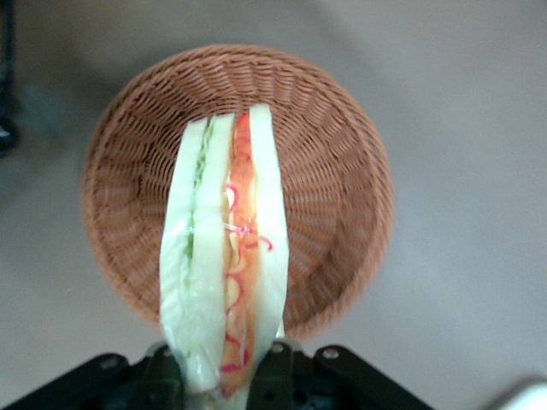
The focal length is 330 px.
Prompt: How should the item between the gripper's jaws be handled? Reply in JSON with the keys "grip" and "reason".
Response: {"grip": "gentle", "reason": "it is soft and could be squashed"}

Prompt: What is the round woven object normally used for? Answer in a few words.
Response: Holding or carrying things

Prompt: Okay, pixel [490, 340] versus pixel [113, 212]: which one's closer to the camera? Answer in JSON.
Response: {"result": "pixel [113, 212]"}

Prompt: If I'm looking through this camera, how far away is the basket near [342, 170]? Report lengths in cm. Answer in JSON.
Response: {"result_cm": 33.8}

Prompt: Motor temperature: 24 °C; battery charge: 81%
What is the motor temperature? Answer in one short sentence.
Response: The motor temperature is 24 °C.

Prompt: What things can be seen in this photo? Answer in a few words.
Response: A sandwich, a wicker basket and a black gripper

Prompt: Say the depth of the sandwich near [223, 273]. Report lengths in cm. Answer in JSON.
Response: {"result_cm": 11.5}

